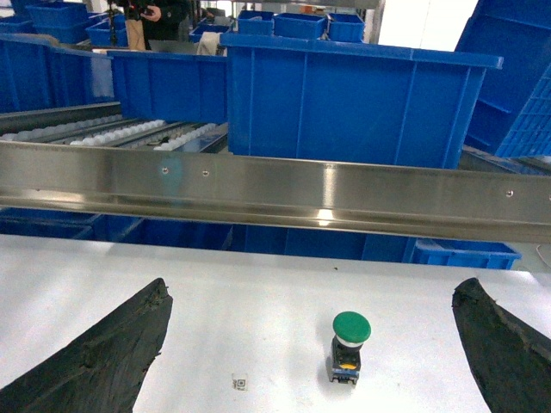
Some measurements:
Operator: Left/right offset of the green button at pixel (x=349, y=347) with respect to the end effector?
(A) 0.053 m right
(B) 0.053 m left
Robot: A
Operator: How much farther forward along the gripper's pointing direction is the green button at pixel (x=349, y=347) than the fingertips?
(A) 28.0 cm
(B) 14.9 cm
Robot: B
